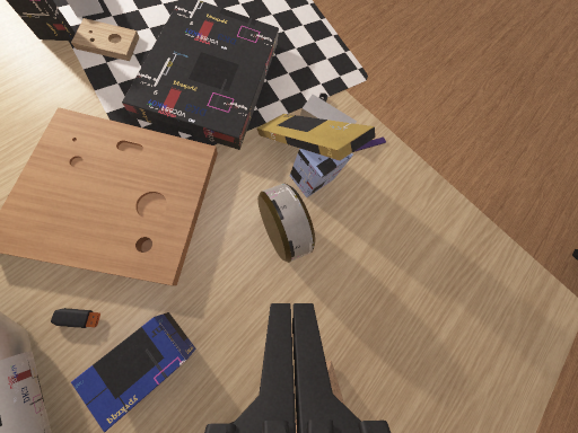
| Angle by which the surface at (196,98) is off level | 0° |
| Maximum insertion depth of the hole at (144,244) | 0.016 m |
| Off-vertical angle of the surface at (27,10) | 0° |
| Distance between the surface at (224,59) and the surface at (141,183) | 0.203 m |
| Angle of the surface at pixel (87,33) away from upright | 88° |
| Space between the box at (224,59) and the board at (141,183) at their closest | 0.014 m |
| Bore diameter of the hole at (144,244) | 0.017 m |
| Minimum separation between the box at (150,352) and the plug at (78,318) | 0.035 m |
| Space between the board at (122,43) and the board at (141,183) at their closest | 0.105 m |
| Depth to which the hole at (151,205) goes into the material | 0.005 m |
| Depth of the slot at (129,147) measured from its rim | 0.005 m |
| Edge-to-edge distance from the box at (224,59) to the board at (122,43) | 0.039 m |
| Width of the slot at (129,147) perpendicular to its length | 0.014 m |
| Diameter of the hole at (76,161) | 0.014 m |
